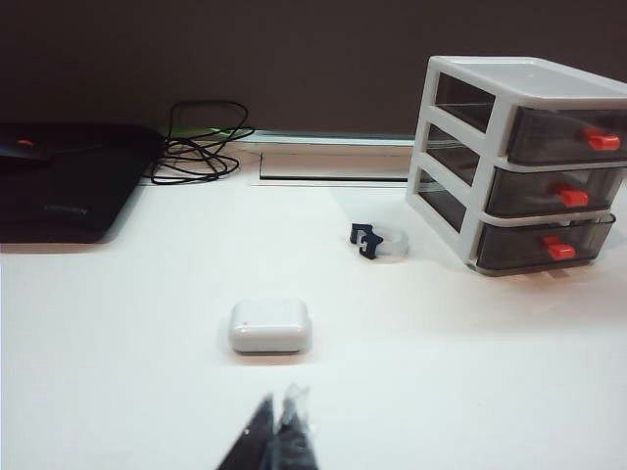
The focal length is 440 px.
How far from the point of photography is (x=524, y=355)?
32.0 cm

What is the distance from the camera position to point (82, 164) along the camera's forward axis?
20.15 inches

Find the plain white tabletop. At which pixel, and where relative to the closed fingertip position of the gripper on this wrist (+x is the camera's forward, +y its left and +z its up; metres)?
(119, 324), offset (0.230, 0.138, -0.026)

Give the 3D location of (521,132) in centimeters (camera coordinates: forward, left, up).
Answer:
(34.2, -15.3, 7.9)

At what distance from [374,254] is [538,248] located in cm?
14.5

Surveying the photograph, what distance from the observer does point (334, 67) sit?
626 millimetres

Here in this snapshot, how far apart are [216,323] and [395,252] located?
0.18 metres

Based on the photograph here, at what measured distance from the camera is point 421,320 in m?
0.35

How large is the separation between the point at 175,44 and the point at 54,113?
205 millimetres

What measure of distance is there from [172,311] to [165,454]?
120 millimetres

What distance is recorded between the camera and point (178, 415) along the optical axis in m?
0.26

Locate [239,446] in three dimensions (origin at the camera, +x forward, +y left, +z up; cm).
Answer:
(24.5, 4.5, -11.6)

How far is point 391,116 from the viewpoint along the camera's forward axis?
66.7cm

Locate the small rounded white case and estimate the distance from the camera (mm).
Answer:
[271,326], 303 mm

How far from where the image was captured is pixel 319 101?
2.130 ft

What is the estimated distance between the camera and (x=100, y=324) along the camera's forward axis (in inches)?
12.76

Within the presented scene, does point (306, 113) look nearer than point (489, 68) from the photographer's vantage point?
No

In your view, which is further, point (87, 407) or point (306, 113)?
point (306, 113)

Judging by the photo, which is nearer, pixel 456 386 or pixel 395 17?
pixel 456 386
